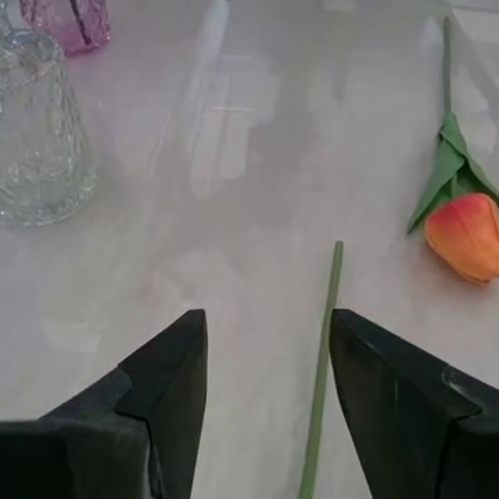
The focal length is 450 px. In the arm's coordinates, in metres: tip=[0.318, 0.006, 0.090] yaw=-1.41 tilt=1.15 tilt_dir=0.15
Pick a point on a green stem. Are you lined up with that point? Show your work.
Green stem: at (313, 438)
Going straight down, the gripper lands at: (252, 466)
Gap right in the image ≈ 0.025 m
Gap up in the image ≈ 0.010 m
Image right, in the arm's axes = (cos(yaw), sin(yaw)) = (cos(-1.41), sin(-1.41)) = (0.160, -0.987)
Image up, in the arm's axes = (-sin(yaw), cos(yaw)) = (0.987, 0.160)
Move = gap right × image right + gap up × image up = 0.025 × (0.160, -0.987) + 0.010 × (0.987, 0.160) = (0.014, -0.023) m
Target = tip + move = (0.318, 0.006) + (0.014, -0.023) = (0.332, -0.017) m
Distance to move = √(0.014² + (-0.023)²) = 0.027 m
Lined up (within 0.02 m)? 0.027 ≥ 0.02, so no
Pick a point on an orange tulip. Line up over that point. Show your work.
Orange tulip: at (465, 234)
Going straight down, the gripper lands at: (252, 466)
Gap right in the image ≈ 0.103 m
Gap up in the image ≈ 0.092 m
Image right, in the arm's axes = (cos(yaw), sin(yaw)) = (cos(-1.41), sin(-1.41)) = (0.160, -0.987)
Image up, in the arm's axes = (-sin(yaw), cos(yaw)) = (0.987, 0.160)
Move = gap right × image right + gap up × image up = 0.103 × (0.160, -0.987) + 0.092 × (0.987, 0.160) = (0.107, -0.087) m
Target = tip + move = (0.318, 0.006) + (0.107, -0.087) = (0.425, -0.081) m
Distance to move = √(0.107² + (-0.087)²) = 0.138 m
Lined up before moving (within 0.02 m)? 0.138 ≥ 0.02, so no
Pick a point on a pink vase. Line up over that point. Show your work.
Pink vase: at (74, 20)
Going straight down, the gripper lands at: (252, 466)
Gap right in the image ≈ -0.140 m
Gap up in the image ≈ 0.350 m
Image right, in the arm's axes = (cos(yaw), sin(yaw)) = (cos(-1.41), sin(-1.41)) = (0.160, -0.987)
Image up, in the arm's axes = (-sin(yaw), cos(yaw)) = (0.987, 0.160)
Move = gap right × image right + gap up × image up = -0.140 × (0.160, -0.987) + 0.350 × (0.987, 0.160) = (0.323, 0.194) m
Target = tip + move = (0.318, 0.006) + (0.323, 0.194) = (0.641, 0.200) m
Distance to move = √(0.323² + 0.194²) = 0.377 m
Lined up before moving (within 0.02 m)? 0.377 ≥ 0.02, so no
